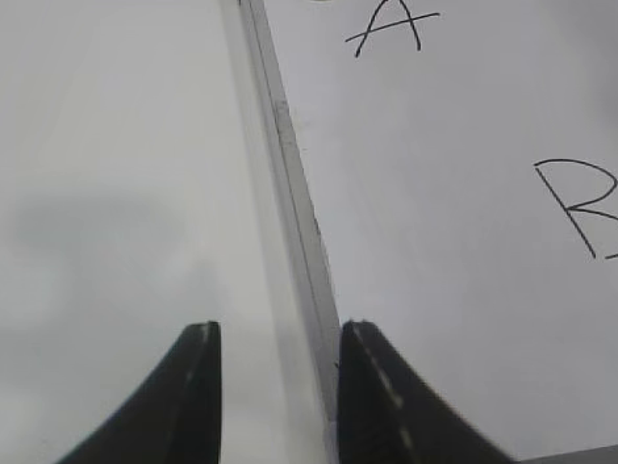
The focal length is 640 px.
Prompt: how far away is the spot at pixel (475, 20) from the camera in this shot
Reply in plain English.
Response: It's 51.8 cm away.

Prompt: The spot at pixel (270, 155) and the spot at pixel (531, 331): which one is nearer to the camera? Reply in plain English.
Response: The spot at pixel (531, 331), it seems.

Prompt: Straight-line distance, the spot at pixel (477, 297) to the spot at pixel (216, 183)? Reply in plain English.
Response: Best guess: 17.7 cm.

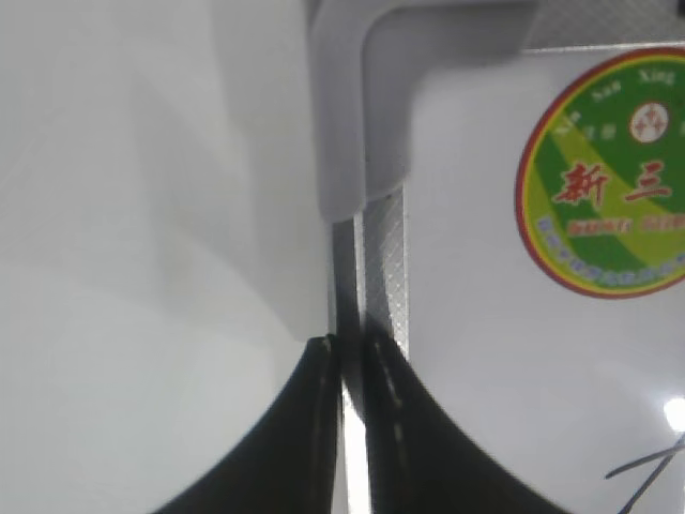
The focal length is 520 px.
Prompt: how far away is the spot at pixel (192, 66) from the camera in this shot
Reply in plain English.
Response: It's 10.9 cm away.

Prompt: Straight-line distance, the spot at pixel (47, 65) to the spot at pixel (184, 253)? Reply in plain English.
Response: Best guess: 4.8 cm.

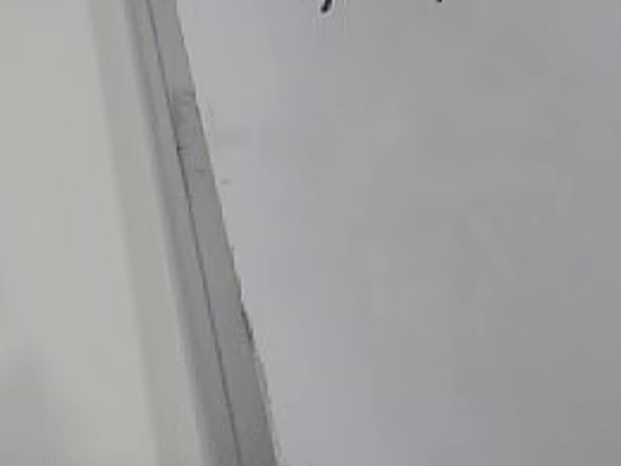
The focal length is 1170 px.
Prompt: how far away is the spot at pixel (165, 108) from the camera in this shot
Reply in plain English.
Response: It's 45.9 cm away.

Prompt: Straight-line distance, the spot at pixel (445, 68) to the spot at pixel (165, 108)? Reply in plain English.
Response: Best guess: 11.4 cm.

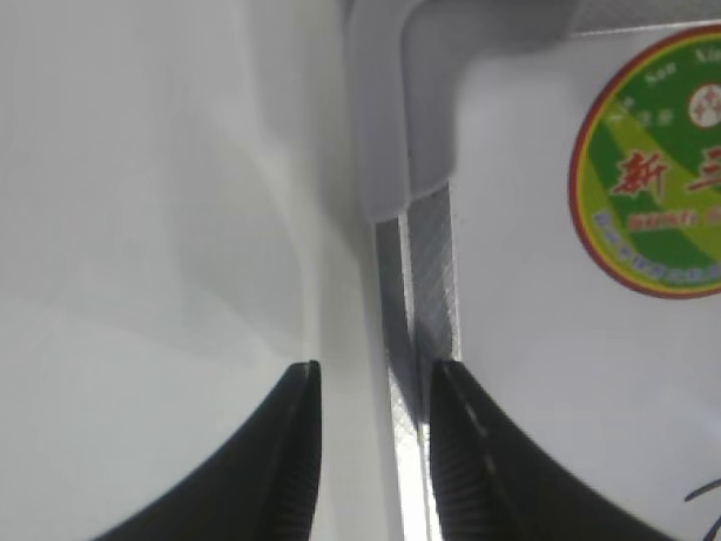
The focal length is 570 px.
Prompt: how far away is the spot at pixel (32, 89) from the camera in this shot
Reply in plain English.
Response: It's 11.5 cm away.

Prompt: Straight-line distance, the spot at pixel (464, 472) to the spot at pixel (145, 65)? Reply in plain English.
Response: Best guess: 9.4 cm.

